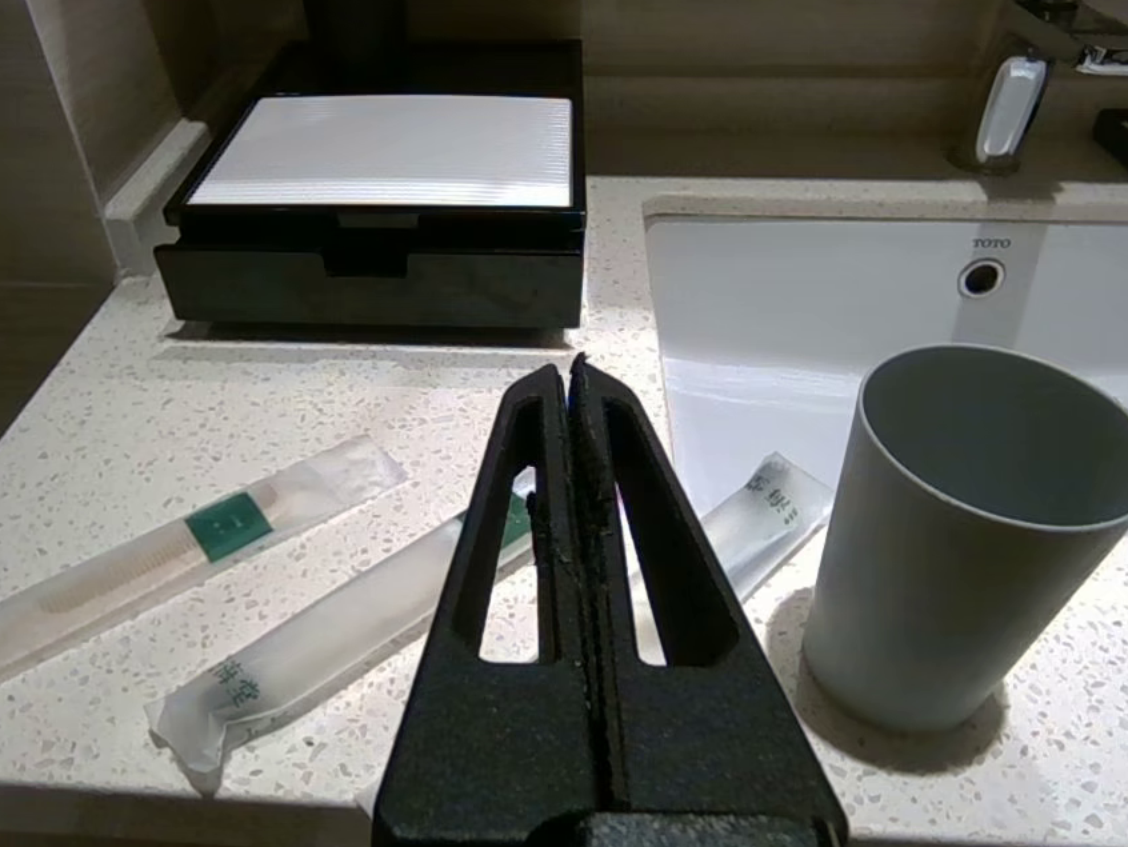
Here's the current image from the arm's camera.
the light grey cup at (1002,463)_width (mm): 71
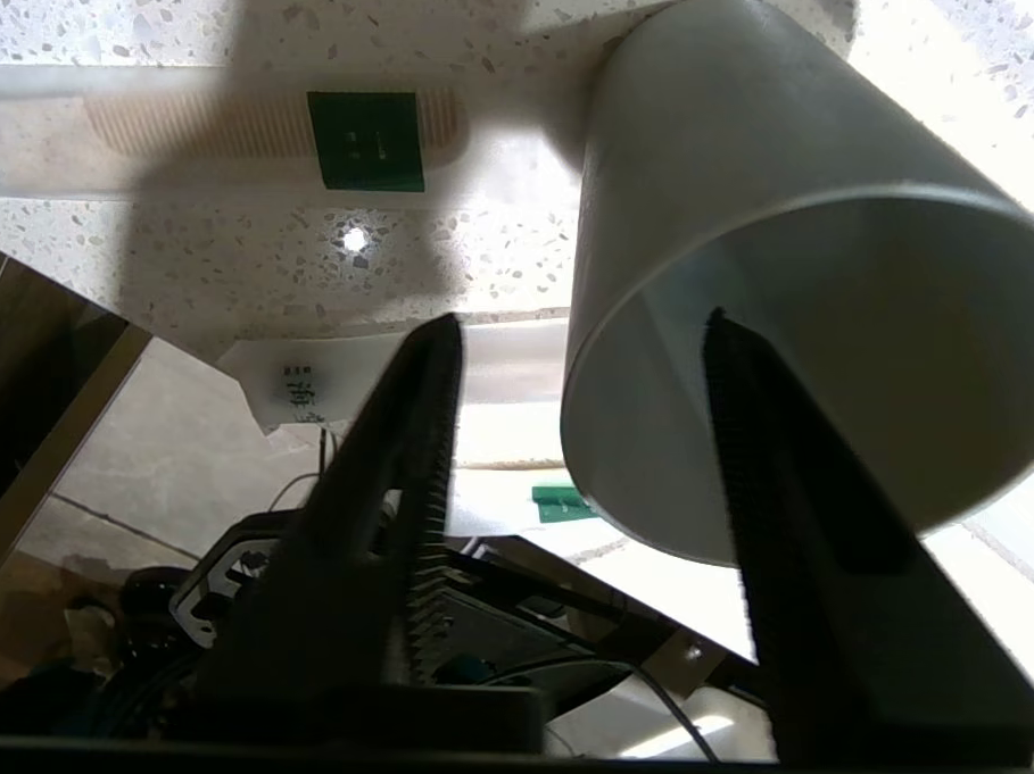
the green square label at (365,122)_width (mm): 28
